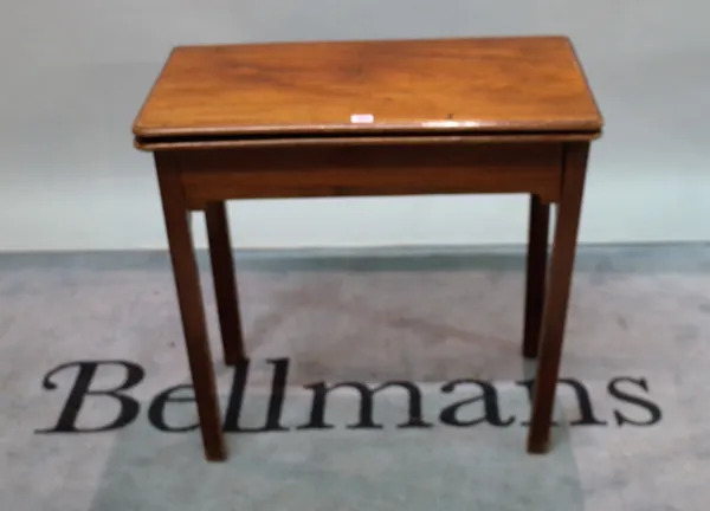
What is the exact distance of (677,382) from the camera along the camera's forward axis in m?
1.61

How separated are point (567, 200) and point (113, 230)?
3.83 ft

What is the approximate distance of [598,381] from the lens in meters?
1.62

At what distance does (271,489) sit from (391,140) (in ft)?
1.96

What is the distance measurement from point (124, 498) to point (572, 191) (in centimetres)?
81

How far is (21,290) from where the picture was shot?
1.94 meters

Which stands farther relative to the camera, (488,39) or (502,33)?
(502,33)

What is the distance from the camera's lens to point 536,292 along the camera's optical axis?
5.30 feet

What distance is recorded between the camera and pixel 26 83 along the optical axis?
1.91m

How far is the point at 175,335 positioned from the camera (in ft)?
5.82

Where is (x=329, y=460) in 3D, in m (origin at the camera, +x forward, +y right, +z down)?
(1.47, -0.04, 0.33)

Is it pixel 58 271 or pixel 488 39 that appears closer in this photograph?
pixel 488 39

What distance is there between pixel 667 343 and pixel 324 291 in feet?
2.21

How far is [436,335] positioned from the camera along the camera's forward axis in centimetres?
174

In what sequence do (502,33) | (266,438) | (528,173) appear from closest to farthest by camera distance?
(528,173) < (266,438) < (502,33)

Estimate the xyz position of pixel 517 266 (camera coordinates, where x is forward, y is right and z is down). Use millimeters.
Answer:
(1938, 343, 24)

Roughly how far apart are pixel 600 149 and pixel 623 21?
267mm

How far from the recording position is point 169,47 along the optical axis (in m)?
1.84

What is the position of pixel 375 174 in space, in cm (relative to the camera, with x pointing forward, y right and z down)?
(121, 3, -11)

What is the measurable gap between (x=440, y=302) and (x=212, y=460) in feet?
1.93

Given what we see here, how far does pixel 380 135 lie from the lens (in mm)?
1156

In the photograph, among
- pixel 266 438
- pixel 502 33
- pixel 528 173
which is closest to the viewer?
pixel 528 173

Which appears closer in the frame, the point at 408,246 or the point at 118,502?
the point at 118,502
